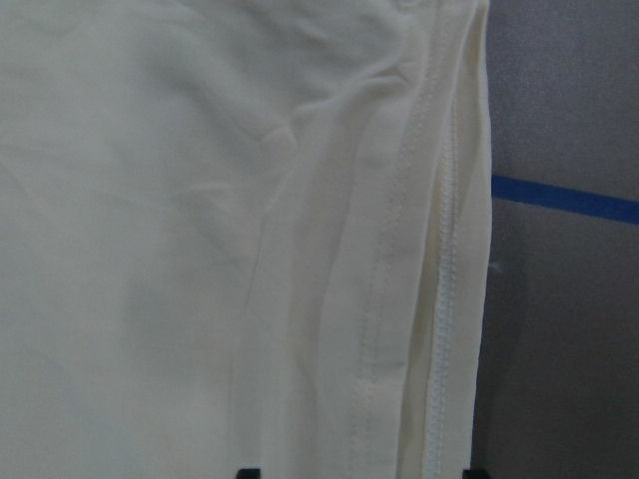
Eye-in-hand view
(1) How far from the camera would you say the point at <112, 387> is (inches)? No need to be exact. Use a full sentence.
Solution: Measured from the camera, the point at <112, 387> is 8 inches away.
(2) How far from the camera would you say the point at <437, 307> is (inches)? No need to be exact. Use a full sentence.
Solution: Measured from the camera, the point at <437, 307> is 7 inches away.
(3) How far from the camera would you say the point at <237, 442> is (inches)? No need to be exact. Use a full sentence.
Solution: Measured from the camera, the point at <237, 442> is 8 inches away.
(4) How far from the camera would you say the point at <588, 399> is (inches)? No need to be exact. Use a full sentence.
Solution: Measured from the camera, the point at <588, 399> is 7 inches away.
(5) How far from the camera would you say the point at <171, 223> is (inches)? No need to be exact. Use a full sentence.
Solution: Measured from the camera, the point at <171, 223> is 8 inches away.
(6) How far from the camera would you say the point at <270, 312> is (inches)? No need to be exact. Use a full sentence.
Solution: Measured from the camera, the point at <270, 312> is 8 inches away.
